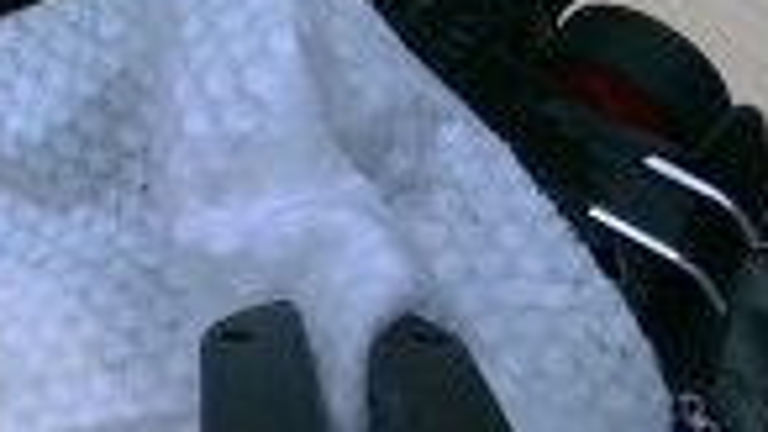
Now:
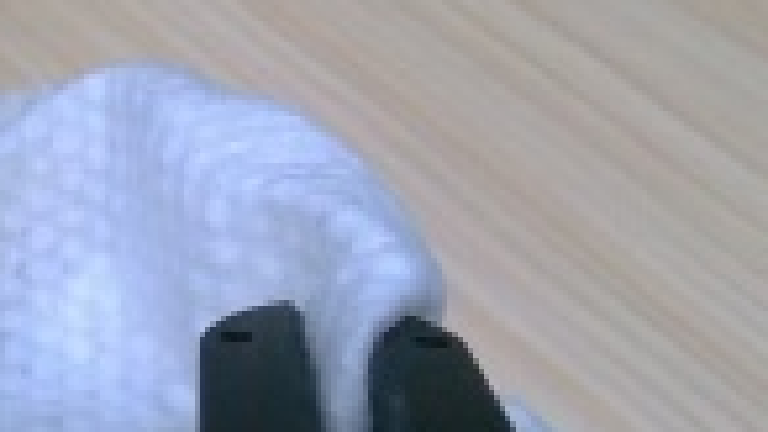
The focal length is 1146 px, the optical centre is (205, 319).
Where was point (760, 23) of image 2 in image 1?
out of view
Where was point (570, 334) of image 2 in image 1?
out of view
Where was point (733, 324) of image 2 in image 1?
out of view
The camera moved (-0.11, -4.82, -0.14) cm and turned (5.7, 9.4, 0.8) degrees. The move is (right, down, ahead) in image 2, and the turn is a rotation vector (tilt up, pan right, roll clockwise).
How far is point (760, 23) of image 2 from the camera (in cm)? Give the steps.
In image 1: out of view, so can't triangulate
Estimated depth ≈ 27.2 cm
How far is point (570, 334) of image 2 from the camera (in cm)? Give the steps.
In image 1: out of view, so can't triangulate
Estimated depth ≈ 21.2 cm
